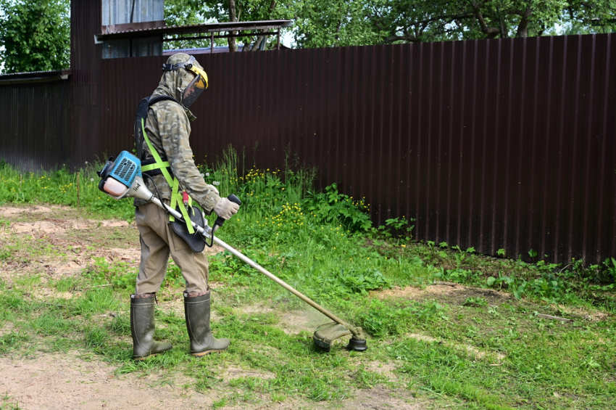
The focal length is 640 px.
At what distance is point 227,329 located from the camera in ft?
16.8

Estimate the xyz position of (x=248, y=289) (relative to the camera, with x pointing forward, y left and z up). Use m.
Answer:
(6.30, 0.59, -0.83)

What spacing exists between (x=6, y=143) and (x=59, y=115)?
275cm

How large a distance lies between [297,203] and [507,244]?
3.08 meters

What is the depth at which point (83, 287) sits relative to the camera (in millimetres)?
6211

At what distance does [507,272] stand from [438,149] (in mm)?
1948

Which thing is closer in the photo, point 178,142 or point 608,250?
point 178,142

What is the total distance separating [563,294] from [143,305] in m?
4.22

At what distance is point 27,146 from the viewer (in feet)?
51.2

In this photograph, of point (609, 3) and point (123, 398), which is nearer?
point (123, 398)

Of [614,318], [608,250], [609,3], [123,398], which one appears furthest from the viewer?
[609,3]

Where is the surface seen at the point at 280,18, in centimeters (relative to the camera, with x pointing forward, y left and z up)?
(2122, 92, 617)

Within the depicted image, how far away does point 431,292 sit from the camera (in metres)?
6.47

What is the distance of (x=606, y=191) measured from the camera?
7105 millimetres

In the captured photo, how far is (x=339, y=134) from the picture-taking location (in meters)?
9.33

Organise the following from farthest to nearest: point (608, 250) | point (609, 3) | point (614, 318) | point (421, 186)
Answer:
point (609, 3) > point (421, 186) > point (608, 250) > point (614, 318)

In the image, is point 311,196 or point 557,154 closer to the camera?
point 557,154

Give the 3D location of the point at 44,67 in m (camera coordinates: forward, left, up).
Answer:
(26.06, 10.72, 5.57)

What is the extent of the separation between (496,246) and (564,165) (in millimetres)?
1247

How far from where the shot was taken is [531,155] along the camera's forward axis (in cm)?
759

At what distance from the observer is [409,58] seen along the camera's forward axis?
8.57 metres

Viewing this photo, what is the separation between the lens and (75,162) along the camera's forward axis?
13.9m

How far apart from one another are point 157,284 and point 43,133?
1183 centimetres
